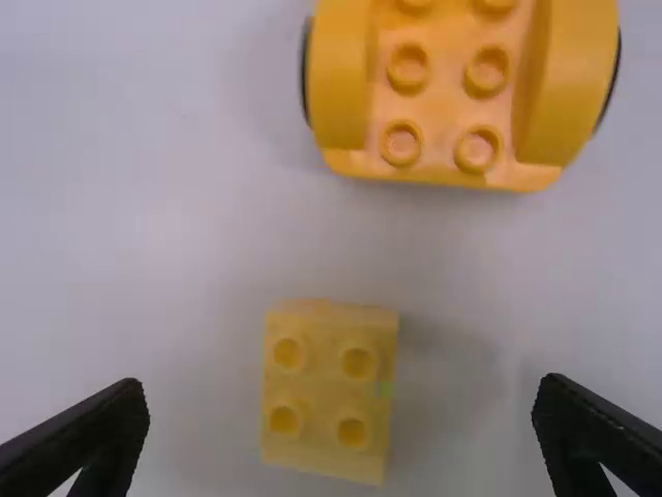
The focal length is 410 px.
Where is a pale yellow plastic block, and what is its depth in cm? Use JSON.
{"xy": [329, 352], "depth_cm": 9.3}
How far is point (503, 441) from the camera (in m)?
0.110
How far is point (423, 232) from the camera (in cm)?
10.9
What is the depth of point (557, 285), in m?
0.104
